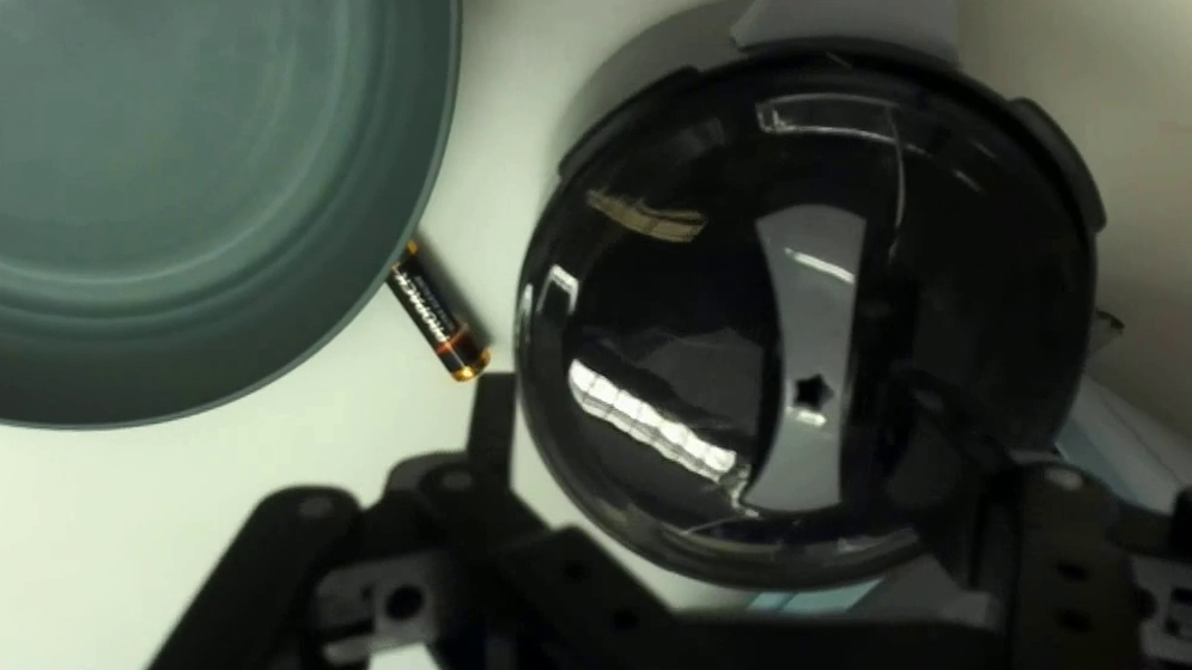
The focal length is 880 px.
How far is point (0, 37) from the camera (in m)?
0.240
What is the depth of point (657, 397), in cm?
17.4
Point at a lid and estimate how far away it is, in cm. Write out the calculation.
Pixel: (809, 231)
Edge pixels: (568, 491), (1020, 125)
Apparent span = sqrt((1020 - 568)**2 + (491 - 125)**2) = 582 px
True span ~ 11.0 cm
Depth = focal length * true span / apparent span = 880 * 11.0 / 582 = 16.6 cm
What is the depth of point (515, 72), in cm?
23.7
